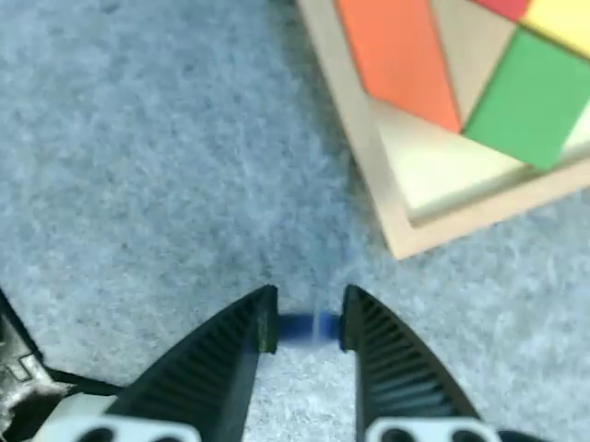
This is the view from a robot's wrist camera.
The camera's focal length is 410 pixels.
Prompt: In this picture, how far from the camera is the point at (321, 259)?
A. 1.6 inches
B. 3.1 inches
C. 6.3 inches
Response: C

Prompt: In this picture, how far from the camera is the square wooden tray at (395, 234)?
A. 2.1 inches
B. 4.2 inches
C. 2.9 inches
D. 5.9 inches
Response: D

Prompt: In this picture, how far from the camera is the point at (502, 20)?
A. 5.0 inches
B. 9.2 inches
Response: A

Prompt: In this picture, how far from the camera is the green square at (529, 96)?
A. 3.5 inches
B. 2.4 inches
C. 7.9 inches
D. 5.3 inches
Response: D

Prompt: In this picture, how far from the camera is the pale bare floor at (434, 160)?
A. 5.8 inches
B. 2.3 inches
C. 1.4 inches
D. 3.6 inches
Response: A

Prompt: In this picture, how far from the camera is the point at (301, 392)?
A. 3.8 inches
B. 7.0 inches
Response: B

